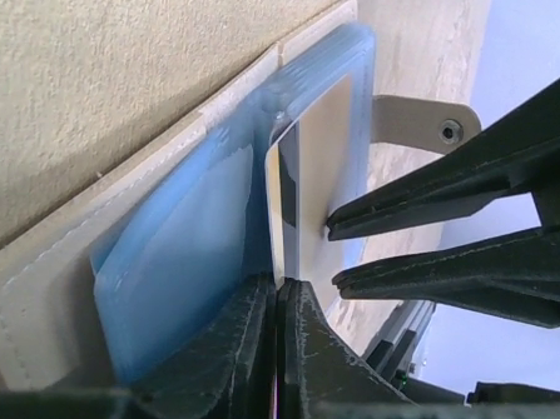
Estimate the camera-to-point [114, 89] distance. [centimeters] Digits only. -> 9.7
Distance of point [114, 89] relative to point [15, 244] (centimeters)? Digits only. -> 3.1
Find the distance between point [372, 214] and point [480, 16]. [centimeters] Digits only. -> 45.6
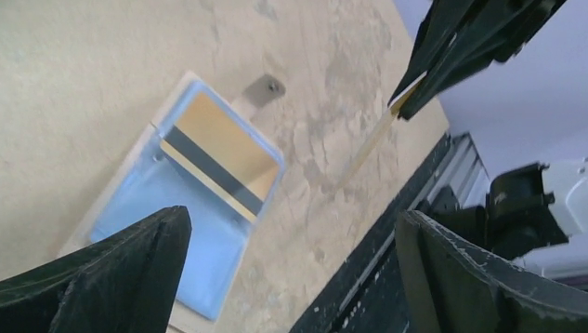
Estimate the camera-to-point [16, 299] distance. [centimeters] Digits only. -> 7.0
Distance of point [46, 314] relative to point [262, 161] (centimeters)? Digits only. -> 23.7
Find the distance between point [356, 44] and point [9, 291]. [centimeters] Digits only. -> 49.7
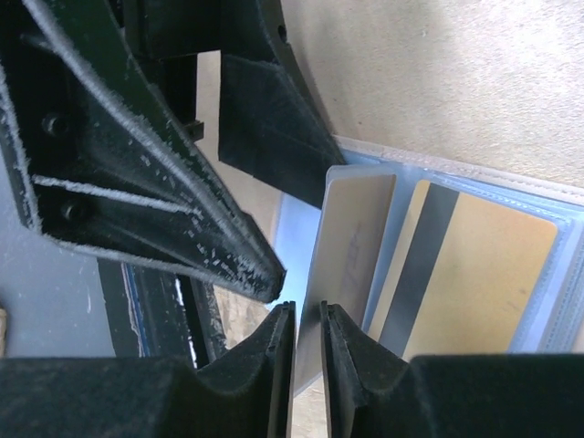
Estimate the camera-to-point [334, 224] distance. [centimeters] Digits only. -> 14.1
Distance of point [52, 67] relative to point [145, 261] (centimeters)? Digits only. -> 6.2
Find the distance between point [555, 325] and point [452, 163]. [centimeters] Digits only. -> 7.3
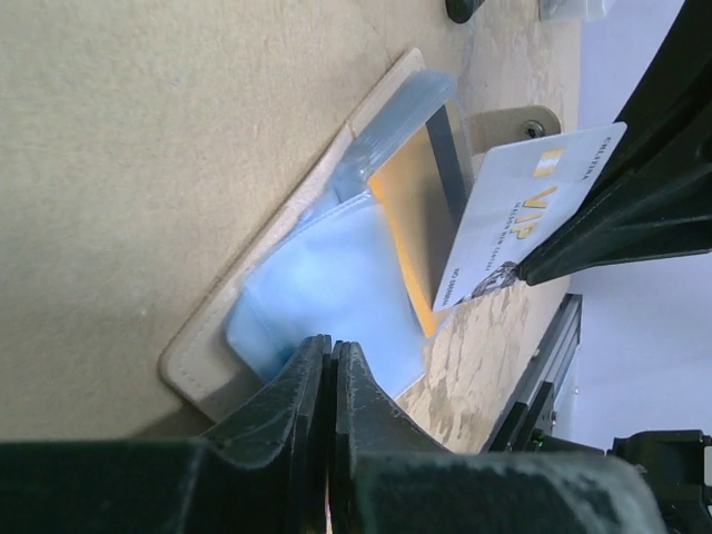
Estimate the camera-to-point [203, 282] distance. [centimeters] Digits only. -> 12.2
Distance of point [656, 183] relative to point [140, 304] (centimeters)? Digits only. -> 16.7
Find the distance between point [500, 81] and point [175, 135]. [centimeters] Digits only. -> 24.8
